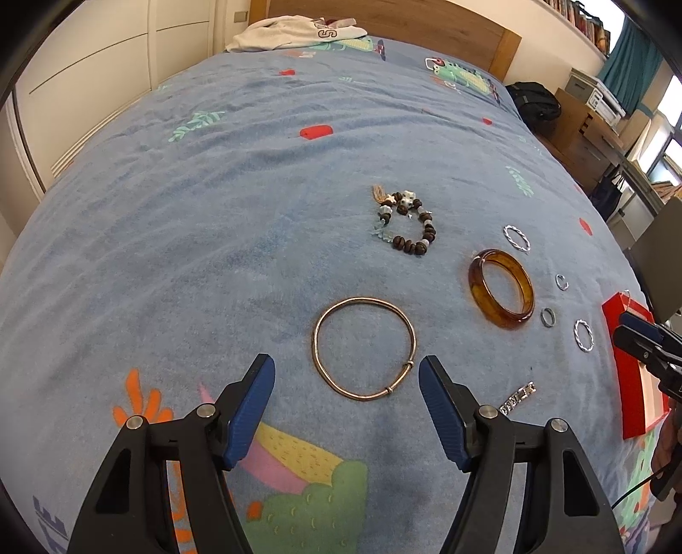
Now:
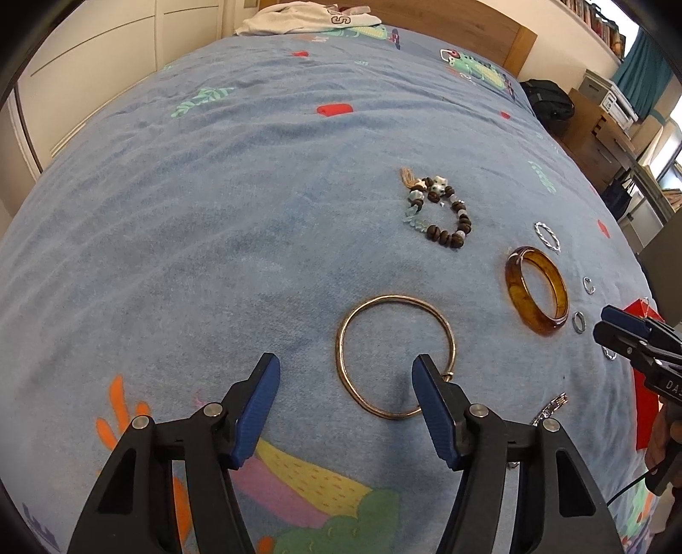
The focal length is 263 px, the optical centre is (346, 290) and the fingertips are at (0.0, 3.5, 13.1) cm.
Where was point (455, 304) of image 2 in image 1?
[416, 303]
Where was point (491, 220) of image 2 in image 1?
[456, 227]
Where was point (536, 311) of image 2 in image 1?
[496, 307]
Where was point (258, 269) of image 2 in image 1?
[248, 279]
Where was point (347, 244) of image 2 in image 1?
[320, 256]
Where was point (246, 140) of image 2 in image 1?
[237, 167]
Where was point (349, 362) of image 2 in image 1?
[323, 352]
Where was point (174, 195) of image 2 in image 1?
[177, 217]
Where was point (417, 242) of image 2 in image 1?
[382, 251]
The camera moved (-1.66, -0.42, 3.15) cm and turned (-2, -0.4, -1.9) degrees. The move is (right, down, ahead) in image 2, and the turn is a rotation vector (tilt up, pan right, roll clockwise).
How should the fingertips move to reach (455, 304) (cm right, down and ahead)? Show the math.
Match in image 1: (416, 303)
Lens distortion: too large to triangulate
Depth by eye ≈ 15.6 cm
Right of the camera ≈ 6.9 cm
Down from the camera ≈ 0.9 cm
Offset = (right, down, depth) − fingertips = (6.9, 0.9, 15.6) − (0.0, 3.5, 13.1) = (6.9, -2.6, 2.5) cm
Between the fingers? no
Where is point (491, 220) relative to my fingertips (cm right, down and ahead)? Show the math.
Match in image 1: (456, 227)
Lens distortion: too large to triangulate
Depth by eye ≈ 20.4 cm
Right of the camera ≈ 13.0 cm
Down from the camera ≈ -6.3 cm
Offset = (right, down, depth) − fingertips = (13.0, -6.3, 20.4) − (0.0, 3.5, 13.1) = (13.0, -9.8, 7.3) cm
Between the fingers? no
